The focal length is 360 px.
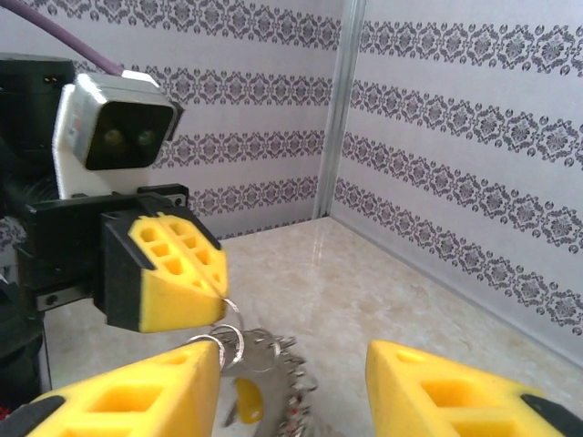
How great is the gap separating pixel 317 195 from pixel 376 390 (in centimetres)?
99.7

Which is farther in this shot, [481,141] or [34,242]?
[481,141]

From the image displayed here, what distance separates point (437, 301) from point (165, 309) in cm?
67.0

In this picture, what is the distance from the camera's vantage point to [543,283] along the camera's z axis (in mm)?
648

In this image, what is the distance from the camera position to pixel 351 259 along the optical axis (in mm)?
836

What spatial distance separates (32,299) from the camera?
0.600 feet

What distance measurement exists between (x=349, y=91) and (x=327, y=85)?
0.204 feet

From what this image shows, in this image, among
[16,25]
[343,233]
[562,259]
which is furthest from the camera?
[343,233]

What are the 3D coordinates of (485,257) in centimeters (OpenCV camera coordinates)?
(39.4, 7.1, 72.6)

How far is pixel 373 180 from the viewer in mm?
936

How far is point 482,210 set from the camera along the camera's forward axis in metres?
0.718

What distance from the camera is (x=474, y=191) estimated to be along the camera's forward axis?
726 millimetres

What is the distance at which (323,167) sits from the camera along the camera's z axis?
3.397 feet

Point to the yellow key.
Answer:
(243, 401)

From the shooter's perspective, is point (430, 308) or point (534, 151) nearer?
point (534, 151)

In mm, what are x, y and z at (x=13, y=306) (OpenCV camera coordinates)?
(-308, 93, 392)

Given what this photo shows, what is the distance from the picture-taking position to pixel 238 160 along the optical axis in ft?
2.862

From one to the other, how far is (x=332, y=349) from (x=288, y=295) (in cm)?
14.9
